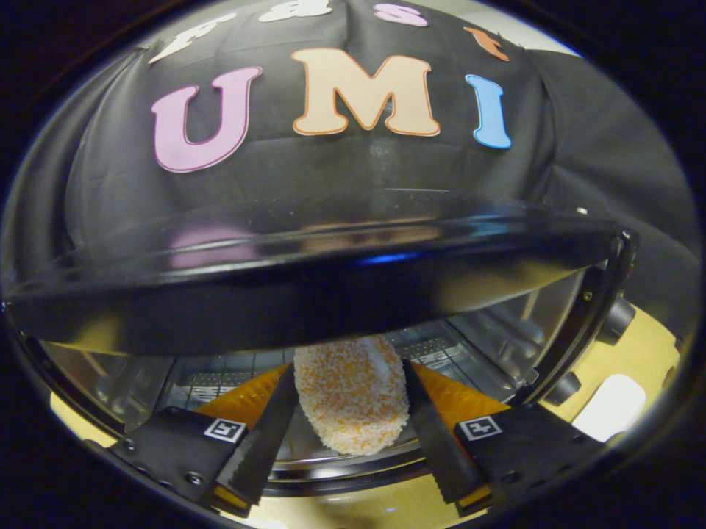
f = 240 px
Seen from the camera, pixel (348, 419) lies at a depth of 9 centimetres.
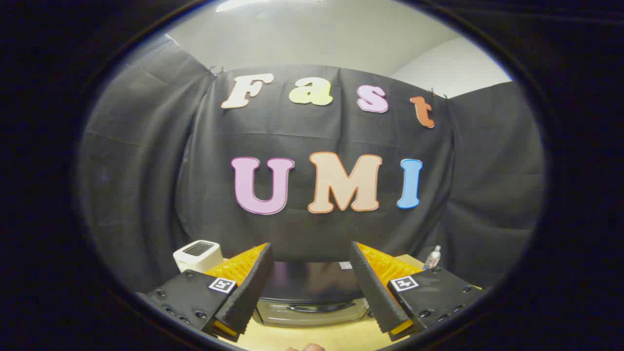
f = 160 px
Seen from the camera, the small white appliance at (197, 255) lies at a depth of 41 centimetres.
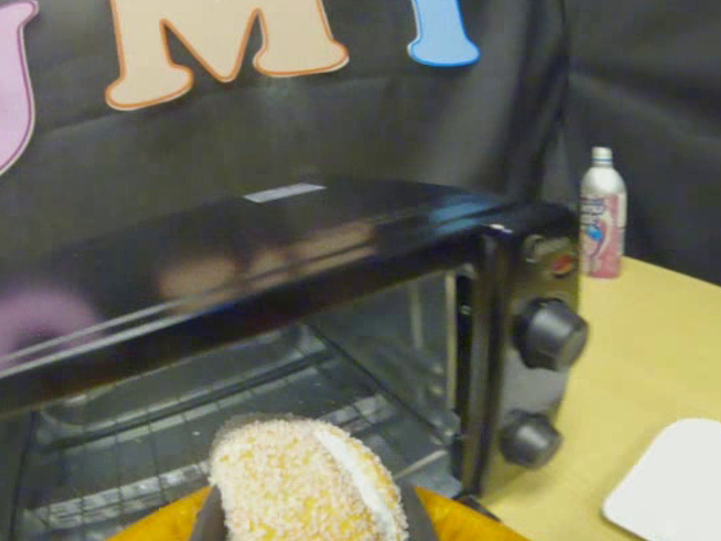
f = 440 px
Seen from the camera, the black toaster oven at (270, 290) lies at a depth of 12 centimetres.
